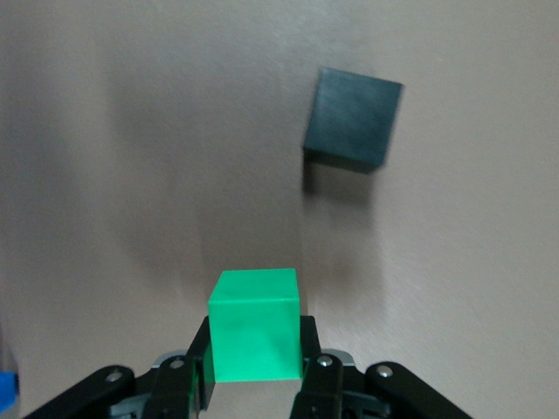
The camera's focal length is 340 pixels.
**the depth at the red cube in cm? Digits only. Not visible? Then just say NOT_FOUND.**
NOT_FOUND

**is the camera less than 10 cm away from the spot at pixel (189, 190)
(Y/N)**
N

